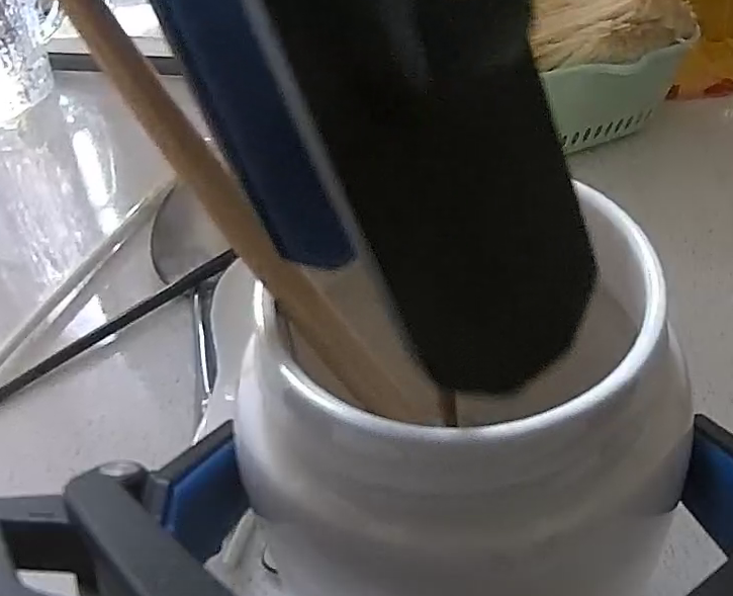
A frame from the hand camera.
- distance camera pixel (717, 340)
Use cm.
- Approx. 26.2 cm
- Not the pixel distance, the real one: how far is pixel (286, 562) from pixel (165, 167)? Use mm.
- Approx. 317 mm
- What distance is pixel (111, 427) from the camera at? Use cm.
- Approx. 26.4 cm
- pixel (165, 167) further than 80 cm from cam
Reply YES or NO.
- NO
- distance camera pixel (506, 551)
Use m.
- Approx. 0.092 m
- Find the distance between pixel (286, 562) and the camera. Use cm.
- Approx. 11.2 cm
